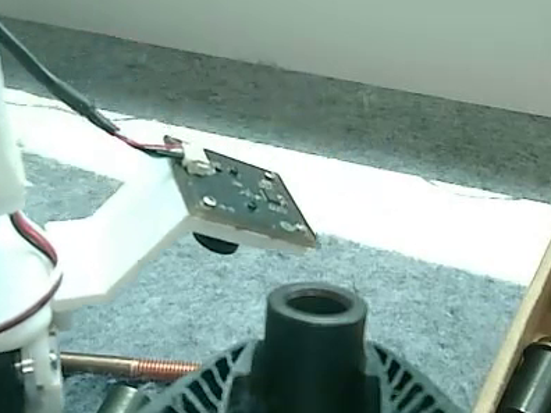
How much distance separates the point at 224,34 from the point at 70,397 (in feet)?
1.069

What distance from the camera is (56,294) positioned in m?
0.153

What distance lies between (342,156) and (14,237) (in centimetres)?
25.6

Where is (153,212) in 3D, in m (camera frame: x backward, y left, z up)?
(-0.161, 0.030, -0.002)

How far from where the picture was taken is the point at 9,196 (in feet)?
0.431

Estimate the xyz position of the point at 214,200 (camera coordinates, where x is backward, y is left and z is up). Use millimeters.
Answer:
(-161, 15, 1)

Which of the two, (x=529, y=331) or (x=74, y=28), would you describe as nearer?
(x=529, y=331)

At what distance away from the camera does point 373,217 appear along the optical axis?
1.116 feet

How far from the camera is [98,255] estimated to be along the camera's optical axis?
0.167m

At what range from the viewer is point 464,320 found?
0.279 metres

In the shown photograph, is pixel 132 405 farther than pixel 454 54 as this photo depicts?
No

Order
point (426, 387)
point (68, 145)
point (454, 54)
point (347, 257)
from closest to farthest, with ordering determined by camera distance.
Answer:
point (426, 387)
point (347, 257)
point (68, 145)
point (454, 54)

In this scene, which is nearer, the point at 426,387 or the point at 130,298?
the point at 426,387

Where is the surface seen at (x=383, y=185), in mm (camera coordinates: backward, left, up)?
(-366, -63, 12)

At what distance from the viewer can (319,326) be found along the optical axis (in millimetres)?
104

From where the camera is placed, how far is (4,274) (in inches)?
5.89

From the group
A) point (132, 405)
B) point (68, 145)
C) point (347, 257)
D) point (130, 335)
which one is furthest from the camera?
point (68, 145)

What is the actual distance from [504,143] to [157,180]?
0.300 metres

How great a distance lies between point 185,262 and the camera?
12.23 inches

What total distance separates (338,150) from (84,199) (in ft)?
0.501

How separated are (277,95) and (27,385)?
33.4 cm

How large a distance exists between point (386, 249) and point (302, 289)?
0.682ft

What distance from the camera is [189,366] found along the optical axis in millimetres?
251
